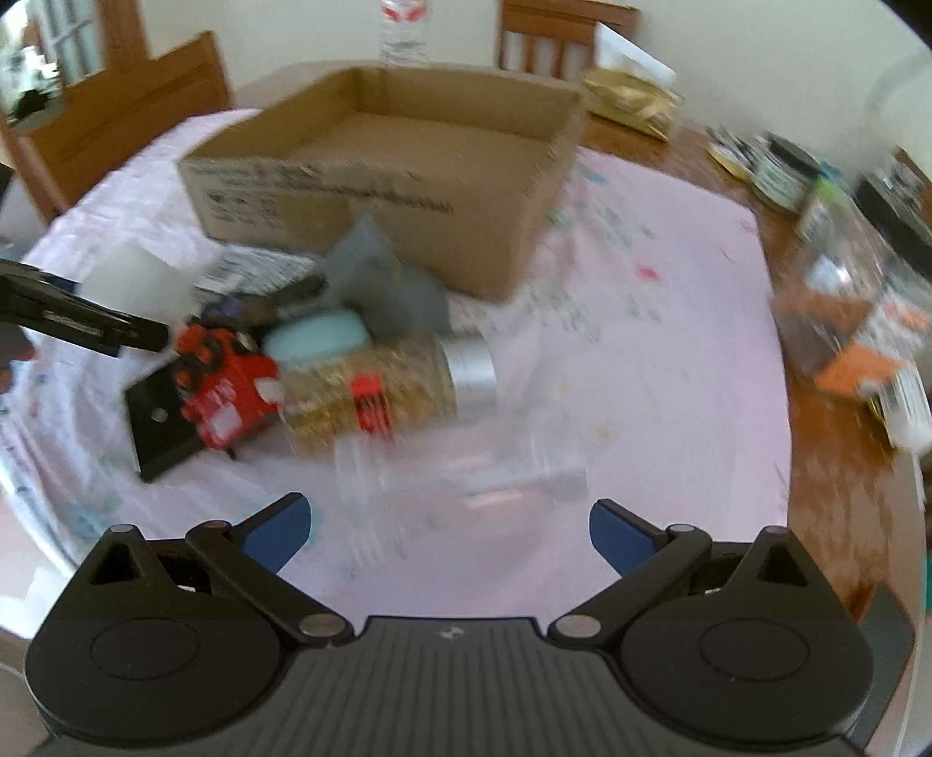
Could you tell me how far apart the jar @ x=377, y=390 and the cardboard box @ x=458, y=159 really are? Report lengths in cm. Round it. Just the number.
26
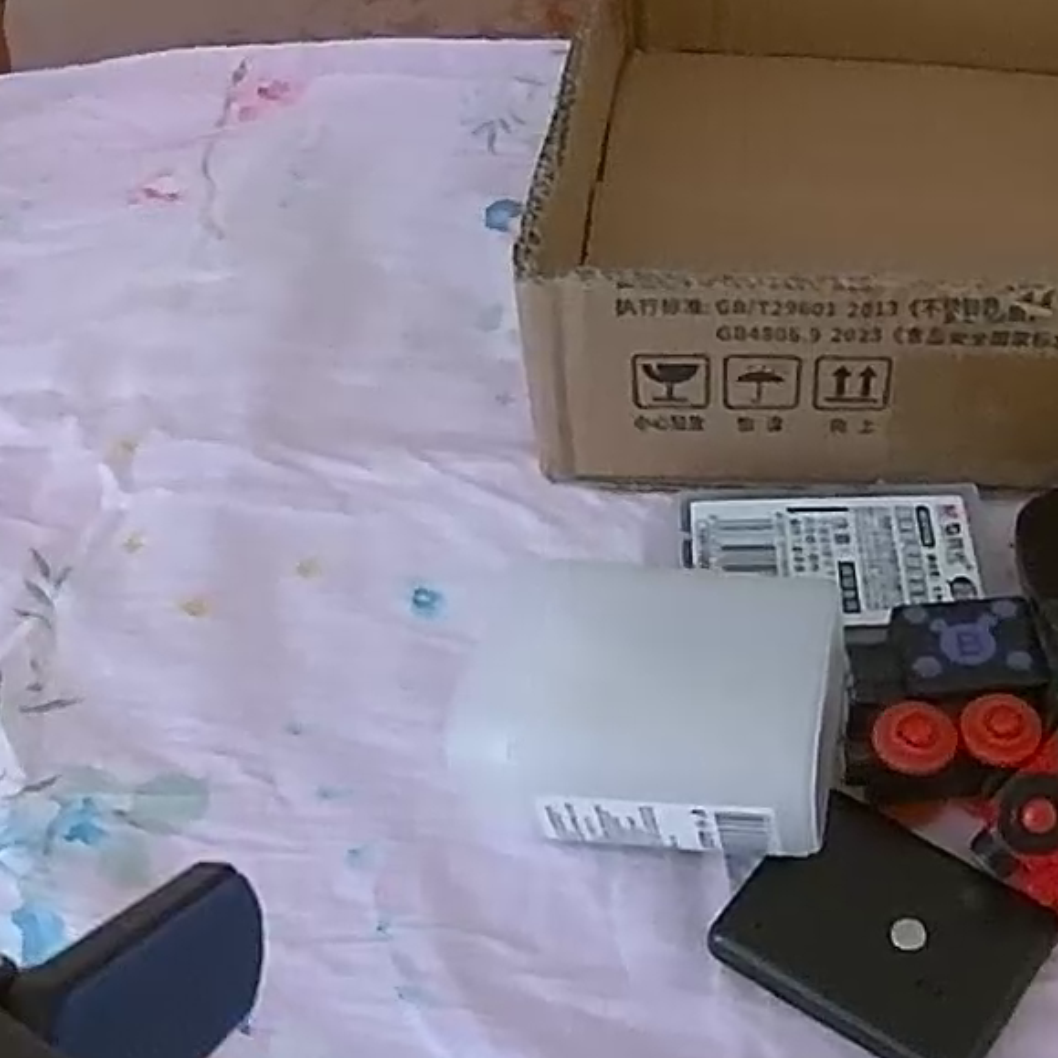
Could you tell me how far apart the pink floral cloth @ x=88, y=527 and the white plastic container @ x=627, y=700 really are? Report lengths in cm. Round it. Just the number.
19
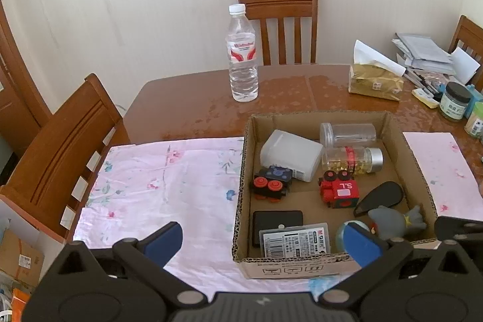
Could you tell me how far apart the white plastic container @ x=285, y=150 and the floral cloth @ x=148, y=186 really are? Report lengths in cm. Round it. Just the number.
25
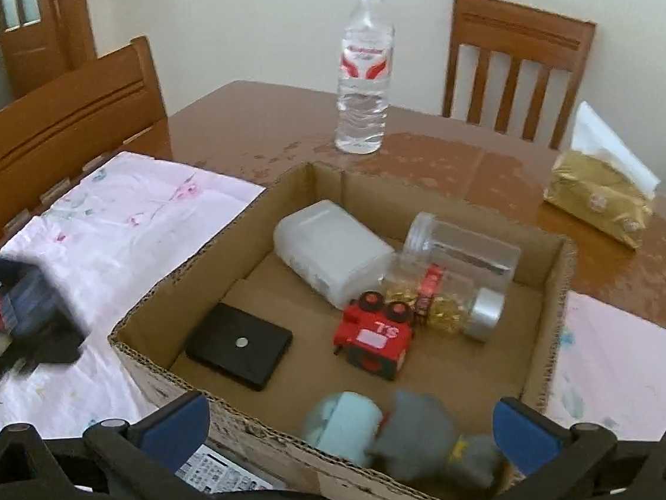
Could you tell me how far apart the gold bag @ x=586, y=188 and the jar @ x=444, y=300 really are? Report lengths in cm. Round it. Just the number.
27
